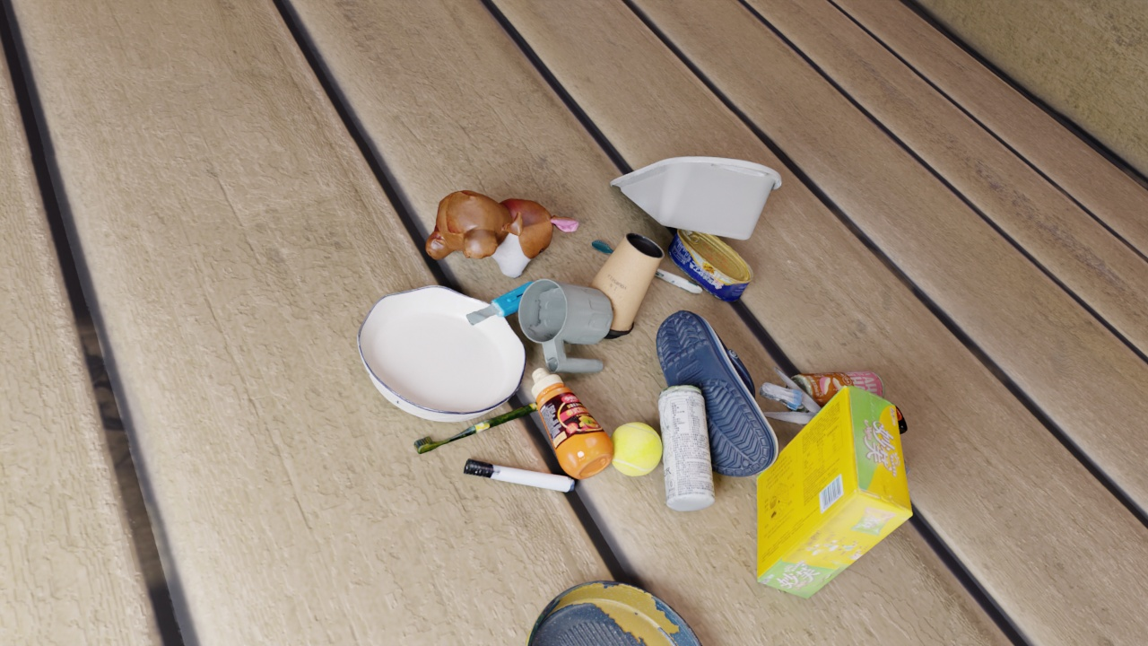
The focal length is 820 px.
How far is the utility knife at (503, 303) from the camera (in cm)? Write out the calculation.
Edges: (466, 317), (531, 284)
Real size across the view ~ 9.6 cm
Apparent size = sqrt((531 - 466)**2 + (317 - 284)**2) = 73 px
Depth = focal length * real size / apparent size = 820 * 9.6 / 73 = 107.8 cm
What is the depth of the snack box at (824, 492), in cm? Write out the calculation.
Edges: (899, 428), (757, 572)
Real size across the view ~ 23.4 cm
Apparent size = sqrt((899 - 757)**2 + (572 - 428)**2) = 202 px
Depth = focal length * real size / apparent size = 820 * 23.4 / 202 = 95.0 cm
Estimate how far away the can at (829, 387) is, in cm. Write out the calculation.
Edges: (798, 386), (882, 382)
Real size across the view ~ 12.4 cm
Apparent size = sqrt((882 - 798)**2 + (386 - 382)**2) = 84 px
Depth = focal length * real size / apparent size = 820 * 12.4 / 84 = 121.0 cm
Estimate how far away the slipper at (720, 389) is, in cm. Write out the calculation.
Edges: (672, 313), (758, 474)
Real size across the view ~ 24.2 cm
Apparent size = sqrt((758 - 672)**2 + (474 - 313)**2) = 183 px
Depth = focal length * real size / apparent size = 820 * 24.2 / 183 = 108.4 cm
